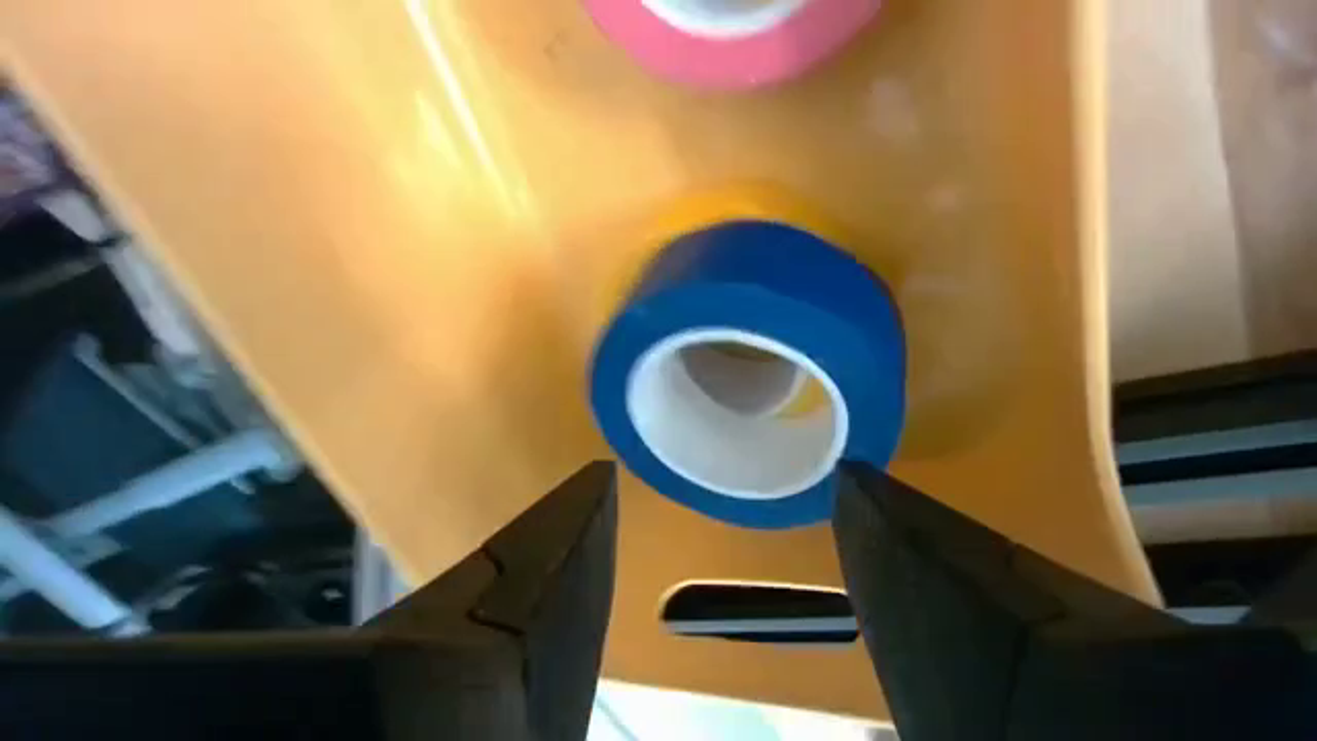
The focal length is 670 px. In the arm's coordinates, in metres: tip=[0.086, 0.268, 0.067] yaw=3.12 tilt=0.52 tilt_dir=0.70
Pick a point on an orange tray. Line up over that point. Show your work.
Orange tray: pixel (287, 309)
Spot straight below the gripper: (826, 286)
Error right in the picture ≈ -0.089 m
Error up in the picture ≈ 0.012 m, after correcting for the viewing angle (in raw pixels, the point is below the landing spot)
Picture right, in the arm's axes = (cos(yaw), sin(yaw)) = (cos(3.12), sin(3.12)) = (-1.000, 0.022)
Picture up, in the arm's axes = (-sin(yaw), cos(yaw)) = (-0.022, -1.000)
Move = error right * picture right + error up * picture up = -0.089 * (-1.000, 0.022) + 0.012 * (-0.022, -1.000) = (0.089, -0.014) m
New position = tip + move = (0.086, 0.268) + (0.089, -0.014) = (0.175, 0.254) m
Distance to move = sqrt(0.089^2 + (-0.014)^2) = 0.090 m
Lined up already (within 0.02 m)? 0.090 >= 0.02, so no
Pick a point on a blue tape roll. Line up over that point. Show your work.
Blue tape roll: pixel (750, 371)
Spot straight below the gripper: (826, 286)
Error right in the picture ≈ -0.012 m
Error up in the picture ≈ -0.015 m
Picture right, in the arm's axes = (cos(yaw), sin(yaw)) = (cos(3.12), sin(3.12)) = (-1.000, 0.022)
Picture up, in the arm's axes = (-sin(yaw), cos(yaw)) = (-0.022, -1.000)
Move = error right * picture right + error up * picture up = -0.012 * (-1.000, 0.022) + (-0.015) * (-0.022, -1.000) = (0.012, 0.015) m
New position = tip + move = (0.086, 0.268) + (0.012, 0.015) = (0.098, 0.283) m
Distance to move = sqrt(0.012^2 + 0.015^2) = 0.019 m
Lined up already (within 0.02 m)? 0.019 < 0.02, so yes
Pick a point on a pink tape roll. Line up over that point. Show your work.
Pink tape roll: pixel (731, 31)
Spot straight below the gripper: (826, 286)
Error right in the picture ≈ -0.023 m
Error up in the picture ≈ 0.055 m
Picture right, in the arm's axes = (cos(yaw), sin(yaw)) = (cos(3.12), sin(3.12)) = (-1.000, 0.022)
Picture up, in the arm's axes = (-sin(yaw), cos(yaw)) = (-0.022, -1.000)
Move = error right * picture right + error up * picture up = -0.023 * (-1.000, 0.022) + 0.055 * (-0.022, -1.000) = (0.022, -0.056) m
New position = tip + move = (0.086, 0.268) + (0.022, -0.056) = (0.108, 0.212) m
Distance to move = sqrt(0.022^2 + (-0.056)^2) = 0.060 m
Lined up already (within 0.02 m)? 0.060 >= 0.02, so no
